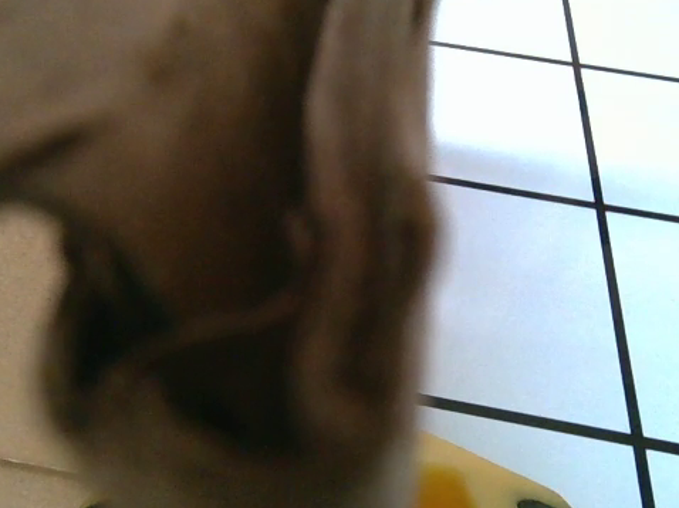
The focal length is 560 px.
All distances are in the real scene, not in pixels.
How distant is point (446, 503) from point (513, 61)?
0.898 ft

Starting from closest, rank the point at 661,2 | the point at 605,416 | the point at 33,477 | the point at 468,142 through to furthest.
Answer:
the point at 33,477 < the point at 605,416 < the point at 468,142 < the point at 661,2

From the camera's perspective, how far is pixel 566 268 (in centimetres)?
22.3

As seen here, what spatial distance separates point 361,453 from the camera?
7.6 cm

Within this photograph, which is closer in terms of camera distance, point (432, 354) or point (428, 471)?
point (428, 471)

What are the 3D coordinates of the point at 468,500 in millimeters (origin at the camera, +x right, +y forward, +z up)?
(15, 65, -28)

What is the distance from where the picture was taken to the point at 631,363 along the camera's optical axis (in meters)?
0.202

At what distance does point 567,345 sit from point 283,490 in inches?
6.30

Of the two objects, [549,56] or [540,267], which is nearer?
[540,267]

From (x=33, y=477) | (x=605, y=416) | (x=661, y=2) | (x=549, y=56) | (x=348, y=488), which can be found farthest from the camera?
(x=661, y=2)

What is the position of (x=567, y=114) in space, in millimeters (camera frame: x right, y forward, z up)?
(111, 276, 68)

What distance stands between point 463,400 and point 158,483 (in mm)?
136

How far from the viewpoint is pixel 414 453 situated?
7.6cm

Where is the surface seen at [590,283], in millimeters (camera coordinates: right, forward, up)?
(95, 220, -11)

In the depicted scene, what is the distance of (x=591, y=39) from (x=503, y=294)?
7.39 inches

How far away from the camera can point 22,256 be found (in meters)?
0.203

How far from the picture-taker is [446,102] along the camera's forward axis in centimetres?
27.4

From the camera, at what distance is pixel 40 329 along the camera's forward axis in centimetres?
18.7

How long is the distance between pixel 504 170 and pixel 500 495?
0.203 metres

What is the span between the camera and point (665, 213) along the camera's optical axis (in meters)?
0.244

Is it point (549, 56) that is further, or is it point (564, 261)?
point (549, 56)

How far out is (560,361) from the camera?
0.655 ft
